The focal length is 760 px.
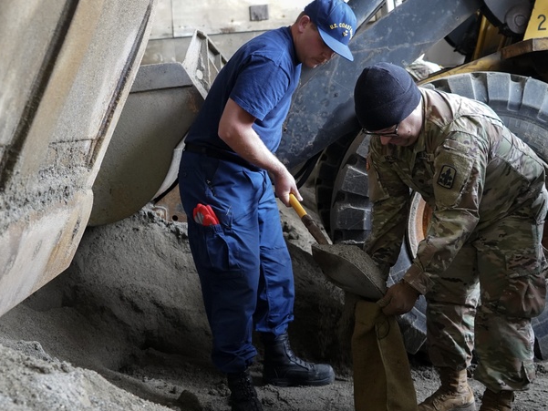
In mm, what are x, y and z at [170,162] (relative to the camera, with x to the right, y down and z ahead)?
(-510, -213, 3763)

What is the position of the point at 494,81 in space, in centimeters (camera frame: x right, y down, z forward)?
(113, -63, 381)

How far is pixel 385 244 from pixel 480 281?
0.43m

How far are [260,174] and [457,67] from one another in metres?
1.54

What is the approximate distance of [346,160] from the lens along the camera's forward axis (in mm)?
3804

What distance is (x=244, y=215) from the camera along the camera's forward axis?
331cm

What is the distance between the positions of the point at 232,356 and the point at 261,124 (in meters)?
1.02

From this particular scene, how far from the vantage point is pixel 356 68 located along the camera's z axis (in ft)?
13.0

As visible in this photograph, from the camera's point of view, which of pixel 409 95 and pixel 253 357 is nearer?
pixel 409 95

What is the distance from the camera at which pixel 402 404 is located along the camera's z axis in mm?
2787

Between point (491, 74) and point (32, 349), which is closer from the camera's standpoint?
point (32, 349)

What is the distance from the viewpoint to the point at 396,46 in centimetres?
405

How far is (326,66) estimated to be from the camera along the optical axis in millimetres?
3916

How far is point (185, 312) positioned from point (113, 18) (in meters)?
2.32

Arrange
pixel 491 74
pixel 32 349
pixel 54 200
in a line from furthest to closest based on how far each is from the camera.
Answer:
pixel 491 74, pixel 32 349, pixel 54 200

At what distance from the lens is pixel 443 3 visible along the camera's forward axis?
4.10 metres

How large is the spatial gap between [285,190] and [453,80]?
119 cm

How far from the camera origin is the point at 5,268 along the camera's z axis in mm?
1683

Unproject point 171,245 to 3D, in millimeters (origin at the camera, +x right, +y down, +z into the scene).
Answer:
(-565, 222, 4219)

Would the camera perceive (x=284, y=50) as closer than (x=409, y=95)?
No

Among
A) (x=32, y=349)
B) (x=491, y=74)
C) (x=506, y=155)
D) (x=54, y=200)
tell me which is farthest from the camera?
(x=491, y=74)

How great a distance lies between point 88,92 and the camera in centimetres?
201

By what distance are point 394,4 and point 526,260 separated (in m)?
5.35
